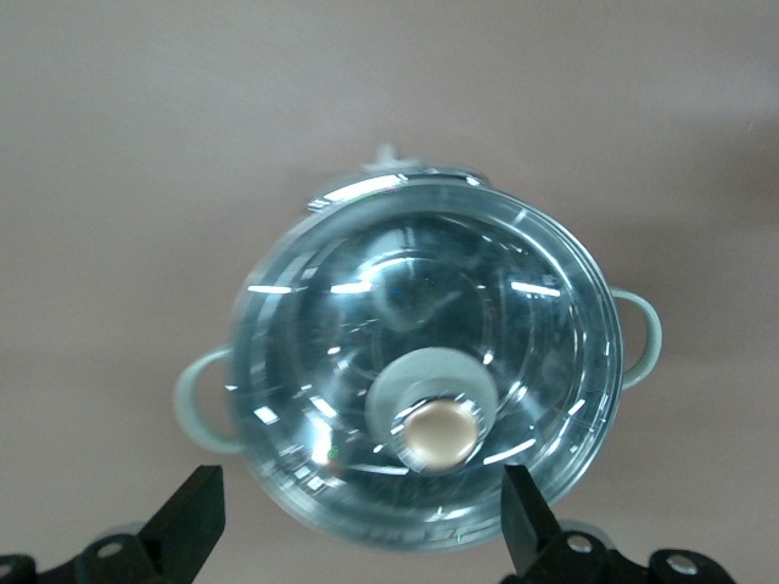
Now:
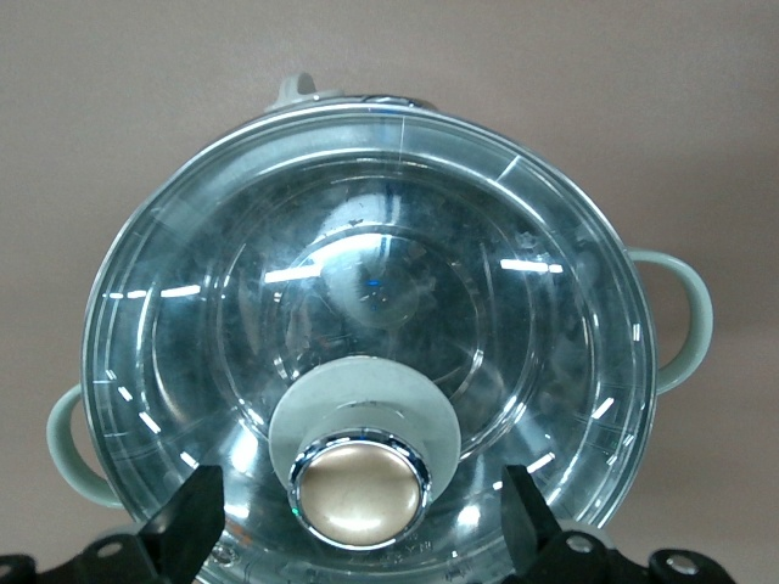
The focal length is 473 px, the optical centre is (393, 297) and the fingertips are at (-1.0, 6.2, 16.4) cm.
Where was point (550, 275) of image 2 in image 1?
[549, 297]
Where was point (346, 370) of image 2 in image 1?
[427, 355]
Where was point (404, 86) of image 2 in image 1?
[450, 146]
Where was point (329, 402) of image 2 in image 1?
[416, 376]
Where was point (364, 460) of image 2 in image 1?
[445, 414]
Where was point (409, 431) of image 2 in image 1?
[471, 395]
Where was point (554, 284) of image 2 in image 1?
[551, 303]
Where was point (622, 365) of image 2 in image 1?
[600, 367]
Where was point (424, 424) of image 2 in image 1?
[477, 392]
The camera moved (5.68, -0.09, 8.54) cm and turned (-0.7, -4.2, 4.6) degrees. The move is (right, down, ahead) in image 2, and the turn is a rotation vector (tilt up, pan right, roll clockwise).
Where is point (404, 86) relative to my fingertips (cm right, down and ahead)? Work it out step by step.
Same point in image 1: (450, 146)
Lens distortion: small
With the camera's turn undone = (450, 146) rotated by (0.7, 4.2, -4.6) degrees = (473, 132)
Disparity in x = 473 - 404 = 69 px
Pixels from centre = 473 - 393 = 80 px
Depth = (focal length · move right - pixels from centre · move ahead) / disparity = (473 · 5.68 - 80 · 8.54) / 69 = (2686.64 - 683.2) / 69 = 2003.44 / 69 = 29.0 cm
Right of the camera = (x - centre x) · depth / focal length = (404 - 393) · 29.0 / 473 = 0.7 cm
Down from the camera = (y - centre y) · depth / focal length = (86 - 297) · 29.0 / 473 = -12.9 cm
Offset = (right, down, depth) - fingertips = (0.7, -12.9, 29.0) - (-1.0, 6.2, 16.4) = (1.7, -19.1, 12.6) cm
Between the fingers? no
